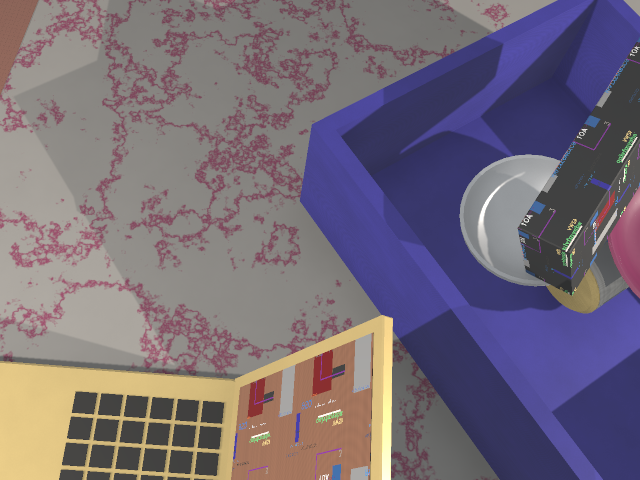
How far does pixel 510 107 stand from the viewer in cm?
76.2

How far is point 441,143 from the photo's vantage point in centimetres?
73.7

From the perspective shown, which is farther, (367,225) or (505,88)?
(505,88)

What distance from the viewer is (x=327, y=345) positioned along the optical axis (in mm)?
515

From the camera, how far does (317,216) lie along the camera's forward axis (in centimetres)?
67.9

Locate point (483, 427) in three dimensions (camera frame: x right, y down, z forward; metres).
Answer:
(0.121, 0.139, 0.590)

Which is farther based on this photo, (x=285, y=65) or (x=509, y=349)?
(x=285, y=65)

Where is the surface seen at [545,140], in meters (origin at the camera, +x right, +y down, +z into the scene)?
(0.212, -0.094, 0.750)

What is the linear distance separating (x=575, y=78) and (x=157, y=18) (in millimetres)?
404

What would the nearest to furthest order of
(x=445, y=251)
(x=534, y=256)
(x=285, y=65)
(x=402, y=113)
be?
1. (x=534, y=256)
2. (x=402, y=113)
3. (x=445, y=251)
4. (x=285, y=65)

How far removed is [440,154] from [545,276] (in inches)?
7.61

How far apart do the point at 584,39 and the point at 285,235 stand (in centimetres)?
32.4

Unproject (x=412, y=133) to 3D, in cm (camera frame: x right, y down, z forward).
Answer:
(8.0, -9.2, 68.8)

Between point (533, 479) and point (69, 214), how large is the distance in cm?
42.3

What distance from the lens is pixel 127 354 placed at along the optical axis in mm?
625

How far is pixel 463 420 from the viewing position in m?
0.617

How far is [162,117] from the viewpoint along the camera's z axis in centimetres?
72.3

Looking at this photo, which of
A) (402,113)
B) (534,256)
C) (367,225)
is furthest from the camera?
(402,113)

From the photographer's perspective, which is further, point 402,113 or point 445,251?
point 445,251

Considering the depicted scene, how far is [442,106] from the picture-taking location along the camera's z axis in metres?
0.678

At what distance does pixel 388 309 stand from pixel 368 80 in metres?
0.242

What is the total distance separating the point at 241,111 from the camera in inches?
28.89

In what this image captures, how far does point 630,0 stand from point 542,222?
44.1 centimetres
